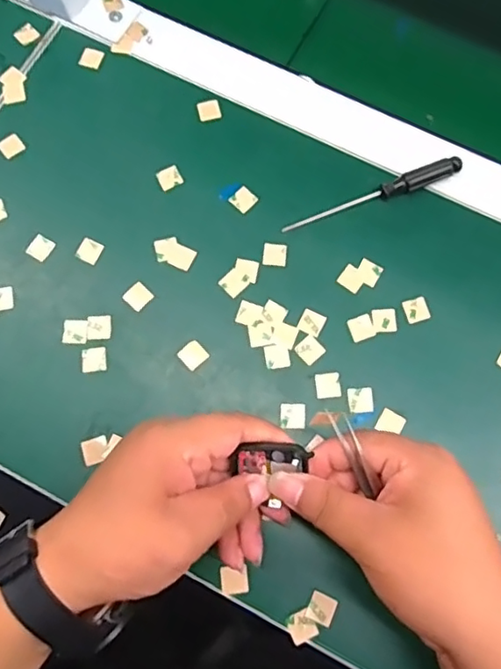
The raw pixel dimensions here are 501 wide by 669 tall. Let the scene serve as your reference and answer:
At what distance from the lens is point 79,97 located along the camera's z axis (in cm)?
44.3

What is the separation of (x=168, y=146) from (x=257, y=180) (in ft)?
0.235

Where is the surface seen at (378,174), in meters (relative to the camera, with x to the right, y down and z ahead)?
(0.090, -0.113, 0.405)

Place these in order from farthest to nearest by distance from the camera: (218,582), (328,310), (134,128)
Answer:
(134,128)
(328,310)
(218,582)

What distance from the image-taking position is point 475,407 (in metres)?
0.374

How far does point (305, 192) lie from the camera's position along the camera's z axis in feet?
1.346

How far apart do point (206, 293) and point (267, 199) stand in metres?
0.080

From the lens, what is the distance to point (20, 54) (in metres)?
0.449

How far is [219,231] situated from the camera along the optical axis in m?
0.408

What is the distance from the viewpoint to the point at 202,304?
397 millimetres

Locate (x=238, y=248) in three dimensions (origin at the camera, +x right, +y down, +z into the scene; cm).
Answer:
(-0.8, -6.0, 40.4)

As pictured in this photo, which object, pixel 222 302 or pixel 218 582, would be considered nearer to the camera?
pixel 218 582

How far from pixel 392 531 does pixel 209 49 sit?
0.367m

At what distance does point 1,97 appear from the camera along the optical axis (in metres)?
0.439

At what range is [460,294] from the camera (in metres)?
0.391

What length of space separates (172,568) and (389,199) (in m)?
0.272

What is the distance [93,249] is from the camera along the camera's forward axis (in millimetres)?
408

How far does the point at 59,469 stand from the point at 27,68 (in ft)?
0.987

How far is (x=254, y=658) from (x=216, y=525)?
179 millimetres

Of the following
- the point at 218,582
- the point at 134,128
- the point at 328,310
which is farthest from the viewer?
the point at 134,128

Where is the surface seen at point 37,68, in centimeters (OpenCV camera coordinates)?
(-16.2, -20.3, 44.8)

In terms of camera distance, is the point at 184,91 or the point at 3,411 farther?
the point at 184,91

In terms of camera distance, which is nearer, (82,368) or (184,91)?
(82,368)
